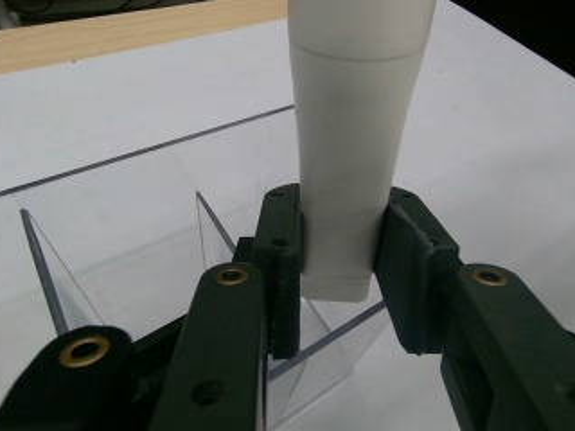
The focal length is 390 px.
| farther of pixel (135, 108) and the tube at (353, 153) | pixel (135, 108) |
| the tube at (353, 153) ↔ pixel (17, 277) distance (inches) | 4 |
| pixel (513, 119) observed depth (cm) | 30 |
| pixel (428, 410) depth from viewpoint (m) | 0.16 |
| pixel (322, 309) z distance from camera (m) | 0.19 |
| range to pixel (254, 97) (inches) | 11 |
